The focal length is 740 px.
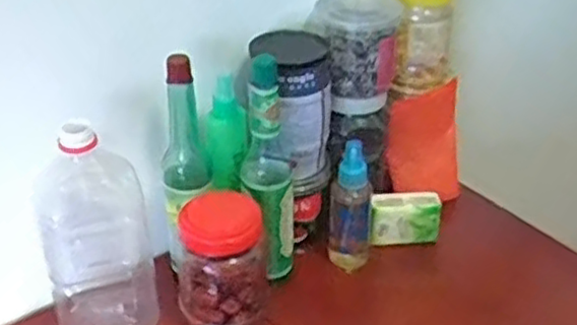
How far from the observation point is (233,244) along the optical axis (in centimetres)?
63.0

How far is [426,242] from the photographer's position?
0.781 meters

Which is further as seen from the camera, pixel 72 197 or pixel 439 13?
pixel 439 13

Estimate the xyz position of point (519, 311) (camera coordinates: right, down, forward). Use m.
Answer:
(0.247, 0.159, 0.805)

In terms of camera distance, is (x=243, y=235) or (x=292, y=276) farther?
(x=292, y=276)

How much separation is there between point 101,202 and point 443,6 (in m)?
0.402

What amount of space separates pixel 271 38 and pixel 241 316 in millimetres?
260

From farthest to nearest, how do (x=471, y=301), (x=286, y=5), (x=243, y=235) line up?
(x=471, y=301) > (x=286, y=5) > (x=243, y=235)

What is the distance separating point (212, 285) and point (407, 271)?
0.812 feet

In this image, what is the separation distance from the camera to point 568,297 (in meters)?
0.767

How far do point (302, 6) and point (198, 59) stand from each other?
123 millimetres

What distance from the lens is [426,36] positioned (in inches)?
30.35

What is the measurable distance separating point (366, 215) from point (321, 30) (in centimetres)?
18.9

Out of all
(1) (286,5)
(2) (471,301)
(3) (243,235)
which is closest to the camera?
(3) (243,235)

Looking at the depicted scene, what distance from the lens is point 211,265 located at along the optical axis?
634mm

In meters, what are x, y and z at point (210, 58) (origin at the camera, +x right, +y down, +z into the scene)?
(-0.071, -0.096, 0.679)

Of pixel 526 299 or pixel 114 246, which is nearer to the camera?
pixel 114 246

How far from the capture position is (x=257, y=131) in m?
0.655

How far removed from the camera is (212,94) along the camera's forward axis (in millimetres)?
685

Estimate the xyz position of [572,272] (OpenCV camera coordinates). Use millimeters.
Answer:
(287, 111, 763)

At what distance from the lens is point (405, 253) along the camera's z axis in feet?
2.592

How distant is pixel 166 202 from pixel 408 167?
286 millimetres

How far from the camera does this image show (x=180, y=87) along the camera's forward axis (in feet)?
2.082
